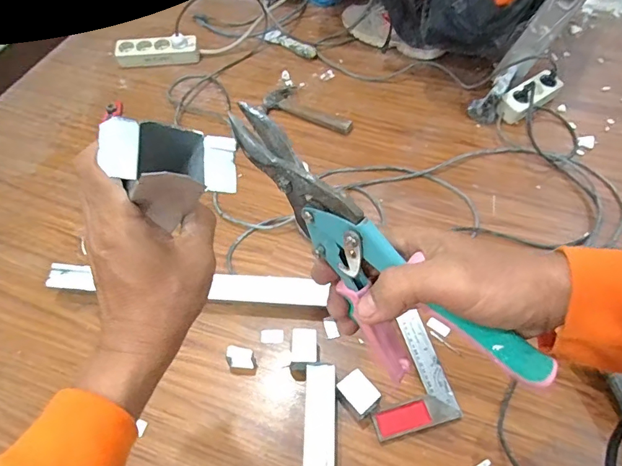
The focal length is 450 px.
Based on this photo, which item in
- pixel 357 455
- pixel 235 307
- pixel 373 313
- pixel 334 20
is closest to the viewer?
pixel 373 313

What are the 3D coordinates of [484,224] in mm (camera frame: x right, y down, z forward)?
(312, -15, 814)

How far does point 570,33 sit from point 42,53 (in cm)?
131.1

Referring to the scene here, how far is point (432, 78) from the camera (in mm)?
1027

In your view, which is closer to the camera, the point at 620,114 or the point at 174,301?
the point at 174,301

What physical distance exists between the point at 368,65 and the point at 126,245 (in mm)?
910

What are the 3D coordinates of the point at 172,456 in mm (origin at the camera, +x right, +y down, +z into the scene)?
(-188, 304, 614)

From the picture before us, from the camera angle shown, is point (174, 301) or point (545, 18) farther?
point (545, 18)

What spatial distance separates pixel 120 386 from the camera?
0.26m

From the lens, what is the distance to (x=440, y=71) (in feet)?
3.37

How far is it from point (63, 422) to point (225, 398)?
1.434 feet

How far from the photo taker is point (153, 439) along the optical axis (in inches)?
24.68

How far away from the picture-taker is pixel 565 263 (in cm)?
24.7

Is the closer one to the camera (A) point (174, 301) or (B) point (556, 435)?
(A) point (174, 301)

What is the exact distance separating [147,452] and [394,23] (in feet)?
3.21

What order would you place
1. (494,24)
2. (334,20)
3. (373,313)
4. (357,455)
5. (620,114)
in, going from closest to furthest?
(373,313) → (357,455) → (494,24) → (620,114) → (334,20)

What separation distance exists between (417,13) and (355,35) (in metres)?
0.24

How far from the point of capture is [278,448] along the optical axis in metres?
0.61

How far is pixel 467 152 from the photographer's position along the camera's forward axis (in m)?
0.87

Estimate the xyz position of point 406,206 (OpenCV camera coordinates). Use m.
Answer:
(0.175, -0.048, 0.830)

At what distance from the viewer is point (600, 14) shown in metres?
1.09

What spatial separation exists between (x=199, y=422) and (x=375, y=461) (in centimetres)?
24.7

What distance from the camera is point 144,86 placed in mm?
1050
